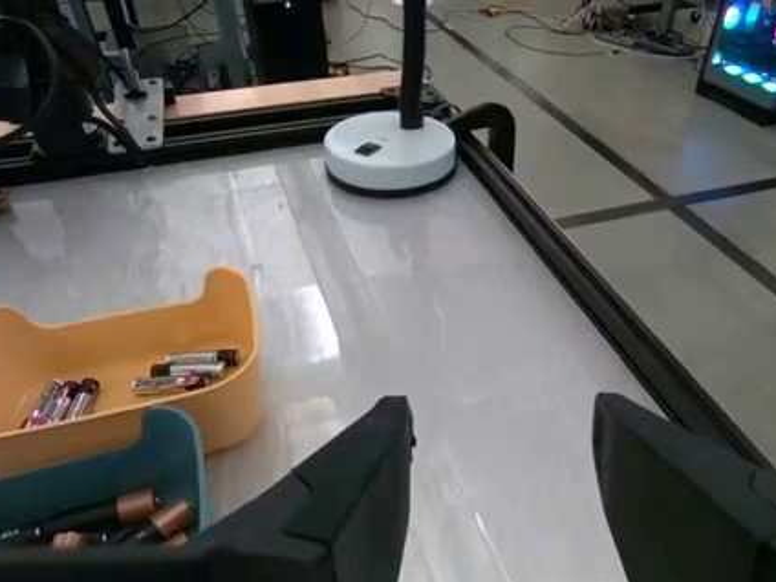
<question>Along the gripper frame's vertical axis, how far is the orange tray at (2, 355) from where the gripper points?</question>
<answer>down by 7.6 cm</answer>
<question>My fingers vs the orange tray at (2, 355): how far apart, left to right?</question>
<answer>left by 26.1 cm</answer>
